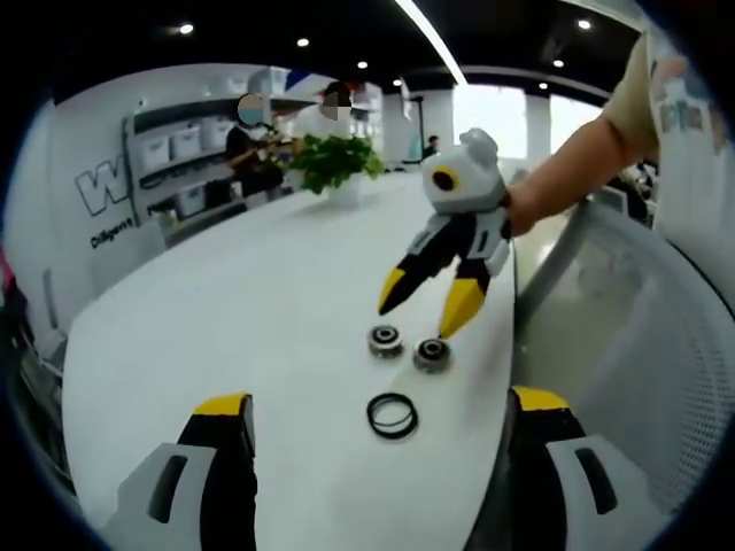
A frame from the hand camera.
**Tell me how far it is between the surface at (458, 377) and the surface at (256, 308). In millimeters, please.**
Approximately 320 millimeters.

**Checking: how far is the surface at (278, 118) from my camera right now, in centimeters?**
The surface at (278, 118) sits about 213.0 centimeters away.

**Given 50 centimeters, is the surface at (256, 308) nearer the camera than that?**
Yes

